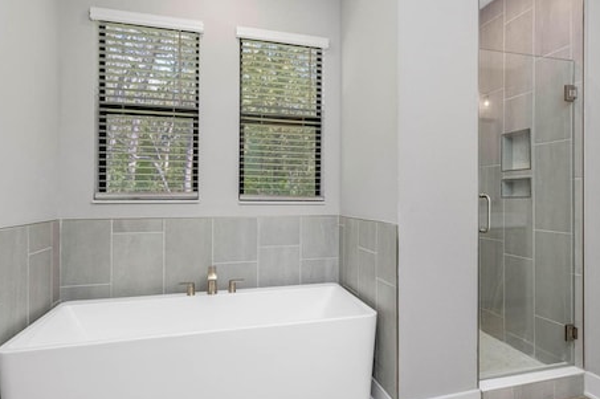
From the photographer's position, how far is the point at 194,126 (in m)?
2.76

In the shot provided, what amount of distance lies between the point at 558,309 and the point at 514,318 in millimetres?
283

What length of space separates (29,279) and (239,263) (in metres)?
1.13

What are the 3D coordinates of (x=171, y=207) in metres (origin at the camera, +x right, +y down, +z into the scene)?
(-0.82, 0.05, 2.71)

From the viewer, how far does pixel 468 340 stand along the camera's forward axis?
2.07 m

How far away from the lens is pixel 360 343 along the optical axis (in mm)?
2047

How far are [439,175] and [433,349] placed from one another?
917 millimetres

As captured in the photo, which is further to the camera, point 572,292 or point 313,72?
point 313,72

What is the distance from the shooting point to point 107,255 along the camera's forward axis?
2.63 meters

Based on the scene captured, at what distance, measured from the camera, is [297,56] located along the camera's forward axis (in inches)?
114

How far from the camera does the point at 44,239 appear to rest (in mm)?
2361

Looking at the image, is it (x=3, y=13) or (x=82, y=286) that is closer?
(x=3, y=13)

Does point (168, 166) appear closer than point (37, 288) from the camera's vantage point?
No

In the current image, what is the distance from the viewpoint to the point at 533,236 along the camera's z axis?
238 cm

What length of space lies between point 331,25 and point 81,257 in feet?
7.51

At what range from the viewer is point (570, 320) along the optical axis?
2.31 m

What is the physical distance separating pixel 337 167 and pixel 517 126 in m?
1.24

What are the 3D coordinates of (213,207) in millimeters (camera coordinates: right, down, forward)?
(-569, 56, 2778)

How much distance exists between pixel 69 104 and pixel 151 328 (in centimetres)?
145

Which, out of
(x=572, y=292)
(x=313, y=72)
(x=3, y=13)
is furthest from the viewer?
(x=313, y=72)

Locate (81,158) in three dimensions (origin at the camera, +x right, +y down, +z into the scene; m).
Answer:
(-1.33, -0.25, 2.63)

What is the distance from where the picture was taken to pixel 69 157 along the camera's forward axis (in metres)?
2.61

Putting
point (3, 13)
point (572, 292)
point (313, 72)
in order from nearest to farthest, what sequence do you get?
point (3, 13), point (572, 292), point (313, 72)
